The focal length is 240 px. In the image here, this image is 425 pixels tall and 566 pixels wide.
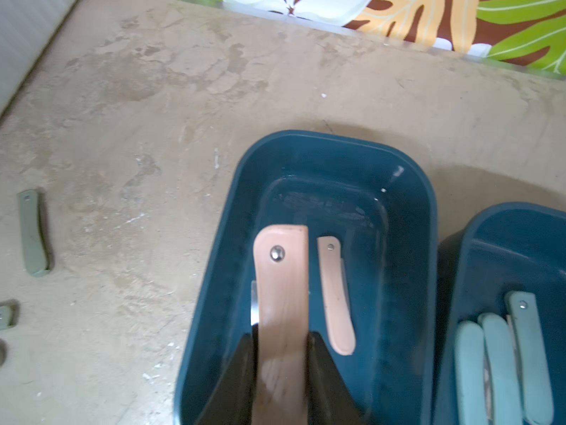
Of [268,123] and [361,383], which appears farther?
[268,123]

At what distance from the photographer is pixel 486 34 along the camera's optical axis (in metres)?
0.310

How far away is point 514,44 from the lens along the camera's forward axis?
31.0 cm

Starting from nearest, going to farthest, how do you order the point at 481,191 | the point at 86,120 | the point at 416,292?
the point at 416,292 < the point at 481,191 < the point at 86,120

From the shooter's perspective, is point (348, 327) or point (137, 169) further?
point (137, 169)

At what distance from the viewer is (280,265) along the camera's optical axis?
0.301 feet

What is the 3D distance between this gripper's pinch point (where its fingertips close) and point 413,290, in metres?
0.141

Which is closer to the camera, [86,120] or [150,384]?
[150,384]

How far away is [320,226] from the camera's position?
250 millimetres

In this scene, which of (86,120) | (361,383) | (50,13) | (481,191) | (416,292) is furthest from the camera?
(50,13)

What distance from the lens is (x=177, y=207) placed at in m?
0.266

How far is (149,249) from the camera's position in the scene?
0.254 meters

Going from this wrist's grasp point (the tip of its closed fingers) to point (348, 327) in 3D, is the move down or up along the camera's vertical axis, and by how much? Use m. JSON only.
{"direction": "down", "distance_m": 0.046}

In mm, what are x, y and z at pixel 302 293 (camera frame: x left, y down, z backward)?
(-7, 29, -91)

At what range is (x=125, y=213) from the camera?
26.6cm

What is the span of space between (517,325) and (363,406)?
0.151 meters

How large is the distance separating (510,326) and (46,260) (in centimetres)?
45.7

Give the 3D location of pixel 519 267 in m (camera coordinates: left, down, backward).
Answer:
(-0.225, 0.049, -0.233)

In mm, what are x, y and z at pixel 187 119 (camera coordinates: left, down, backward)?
(120, -109, -297)

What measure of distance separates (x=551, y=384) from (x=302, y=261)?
27.7 centimetres

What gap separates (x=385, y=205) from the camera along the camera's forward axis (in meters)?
0.246

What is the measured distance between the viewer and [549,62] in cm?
31.6

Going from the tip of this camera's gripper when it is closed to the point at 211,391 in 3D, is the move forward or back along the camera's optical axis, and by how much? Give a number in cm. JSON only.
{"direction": "forward", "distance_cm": 9.2}

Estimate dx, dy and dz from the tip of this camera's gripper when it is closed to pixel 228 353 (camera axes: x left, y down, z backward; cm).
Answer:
(4.8, 7.0, -12.3)

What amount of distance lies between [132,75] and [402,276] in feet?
1.302

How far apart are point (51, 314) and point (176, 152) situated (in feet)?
0.668

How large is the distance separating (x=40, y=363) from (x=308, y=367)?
0.969 ft
